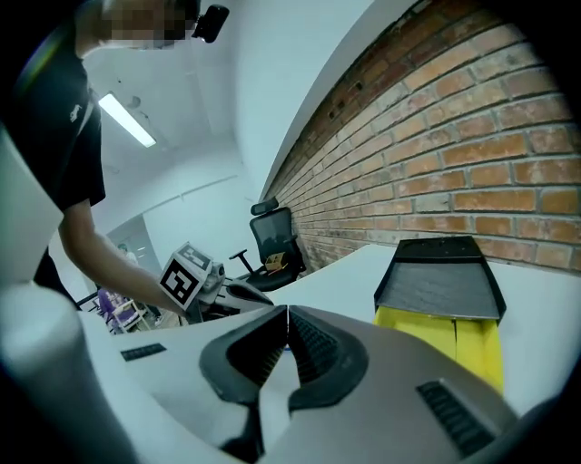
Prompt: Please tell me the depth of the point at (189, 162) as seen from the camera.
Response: The point at (189, 162) sits about 2255mm away.

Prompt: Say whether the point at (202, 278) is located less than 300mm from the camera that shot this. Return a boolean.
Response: true

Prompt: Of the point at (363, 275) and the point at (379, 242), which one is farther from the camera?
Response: The point at (379, 242) sits farther back.

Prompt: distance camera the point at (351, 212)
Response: Somewhere near 644mm.

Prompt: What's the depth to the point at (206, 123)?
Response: Depth: 1896mm.

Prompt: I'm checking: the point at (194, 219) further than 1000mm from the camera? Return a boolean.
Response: true

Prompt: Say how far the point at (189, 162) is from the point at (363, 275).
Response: The distance is about 3401mm.

